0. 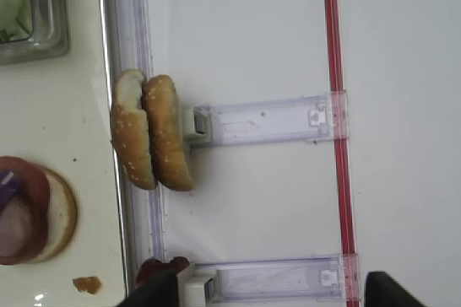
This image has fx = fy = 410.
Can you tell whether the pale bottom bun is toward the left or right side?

left

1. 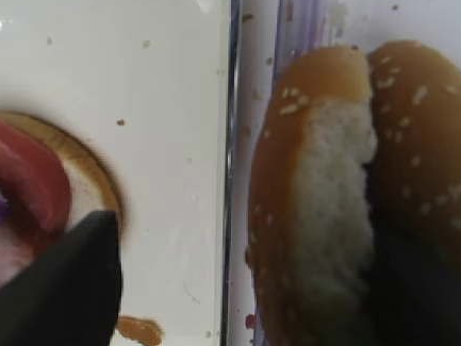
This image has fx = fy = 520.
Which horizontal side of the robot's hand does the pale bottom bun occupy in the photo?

right

